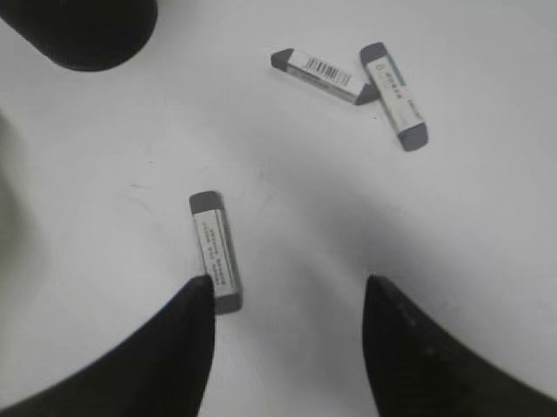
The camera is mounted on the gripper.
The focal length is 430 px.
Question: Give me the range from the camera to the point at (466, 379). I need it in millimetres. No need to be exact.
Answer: around 71 millimeters

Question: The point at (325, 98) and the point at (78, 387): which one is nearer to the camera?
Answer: the point at (78, 387)

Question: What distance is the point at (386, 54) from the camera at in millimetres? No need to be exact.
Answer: around 235 millimeters

